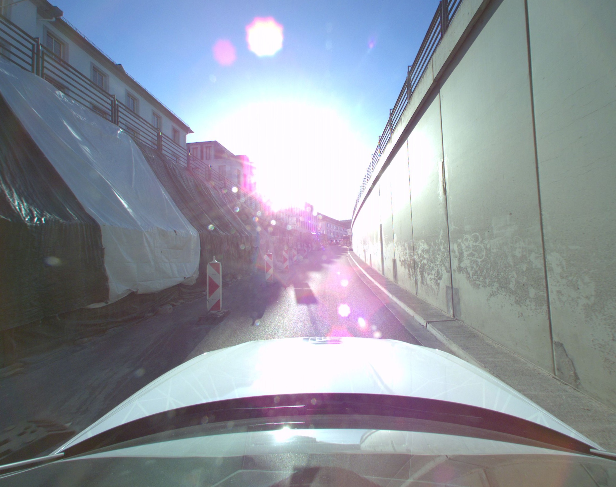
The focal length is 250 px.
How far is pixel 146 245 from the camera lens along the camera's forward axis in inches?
216

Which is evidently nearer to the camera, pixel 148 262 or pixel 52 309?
pixel 52 309

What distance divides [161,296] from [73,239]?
2555mm

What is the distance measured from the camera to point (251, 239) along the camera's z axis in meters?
12.9

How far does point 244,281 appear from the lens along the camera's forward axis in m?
10.5

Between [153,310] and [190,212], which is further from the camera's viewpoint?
[190,212]

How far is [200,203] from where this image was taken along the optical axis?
34.9ft

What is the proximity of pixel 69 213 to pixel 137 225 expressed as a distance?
52.1 inches

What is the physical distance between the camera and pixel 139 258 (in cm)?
529

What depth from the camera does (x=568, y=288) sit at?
225 centimetres

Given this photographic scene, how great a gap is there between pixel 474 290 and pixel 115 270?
249 inches

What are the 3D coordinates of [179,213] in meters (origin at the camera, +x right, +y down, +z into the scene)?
(-3.93, -0.92, 7.77)

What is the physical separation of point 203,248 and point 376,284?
6.04 metres

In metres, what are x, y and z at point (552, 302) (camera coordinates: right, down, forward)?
(2.53, 0.60, 2.43)

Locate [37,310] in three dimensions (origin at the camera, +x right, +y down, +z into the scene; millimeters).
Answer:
(-3622, 887, 3488)

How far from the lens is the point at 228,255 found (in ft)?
32.7

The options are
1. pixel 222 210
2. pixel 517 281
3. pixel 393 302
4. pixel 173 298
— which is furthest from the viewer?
pixel 222 210

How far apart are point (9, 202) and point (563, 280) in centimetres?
649

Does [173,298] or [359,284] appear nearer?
[173,298]

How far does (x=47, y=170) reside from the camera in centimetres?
438

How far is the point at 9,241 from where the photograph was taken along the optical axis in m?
3.19

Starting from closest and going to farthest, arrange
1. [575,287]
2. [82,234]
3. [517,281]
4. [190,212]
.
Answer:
[575,287], [517,281], [82,234], [190,212]

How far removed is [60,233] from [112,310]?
1659 mm
